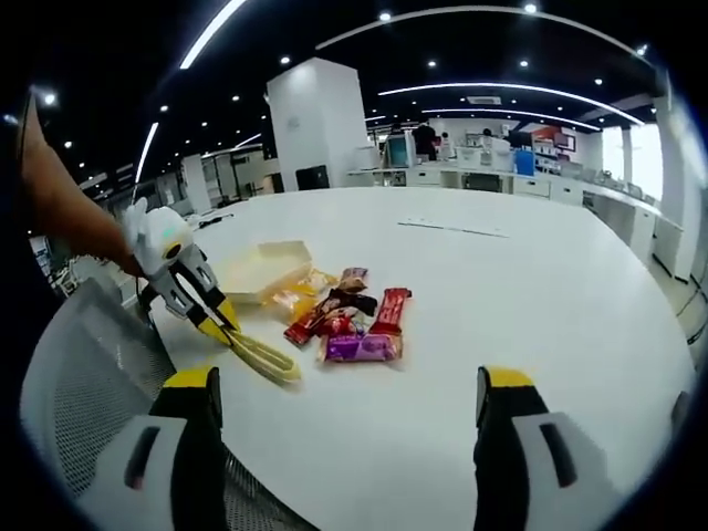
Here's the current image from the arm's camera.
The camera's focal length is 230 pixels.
The container seen at (x=263, y=266) appears at a camera distance of 1.5 feet.
The range offset of point (x=437, y=84) beyond the white pillar seen at (x=316, y=121) is 2.9 feet.
Straight-line distance, the packets seen at (x=352, y=321) to the white pillar seen at (x=316, y=121): 10.5 feet.
The packets seen at (x=352, y=321) sits 0.9 feet from the camera.
Between point (x=467, y=149) and point (x=346, y=72), the more distant from the lens is point (x=346, y=72).
Of point (x=457, y=212) and point (x=330, y=113), the more remote from the camera is point (x=330, y=113).
